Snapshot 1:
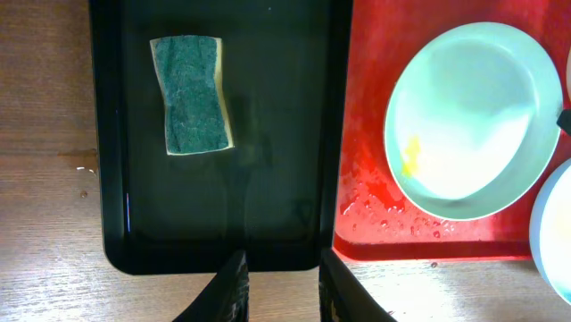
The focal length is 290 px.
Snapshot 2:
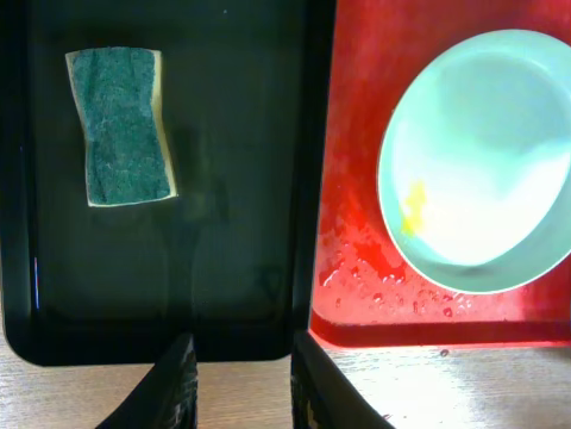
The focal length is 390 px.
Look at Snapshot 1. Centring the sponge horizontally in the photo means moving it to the right.
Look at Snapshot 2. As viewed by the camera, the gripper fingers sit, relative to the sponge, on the right.
